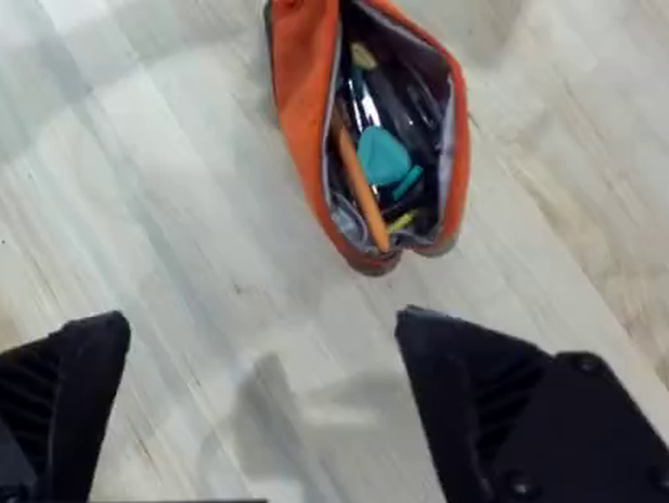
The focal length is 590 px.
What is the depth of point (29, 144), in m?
0.48
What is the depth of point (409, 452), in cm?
41.7
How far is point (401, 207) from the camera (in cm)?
41.0
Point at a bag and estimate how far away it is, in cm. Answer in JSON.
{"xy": [369, 80], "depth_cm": 41.1}
